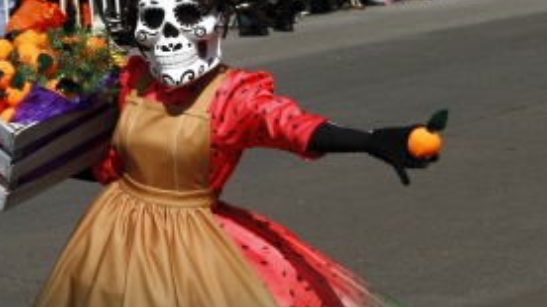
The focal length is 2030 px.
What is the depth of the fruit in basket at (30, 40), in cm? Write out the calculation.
Endpoints: (14, 39), (47, 41)
Physical size: about 9.0 cm
Size in pixels = sqrt((47 - 14)^2 + (41 - 39)^2) = 33 px
Depth = focal length * physical size / size in pixels = 2030 * 9.0 / 33 = 553.6 cm
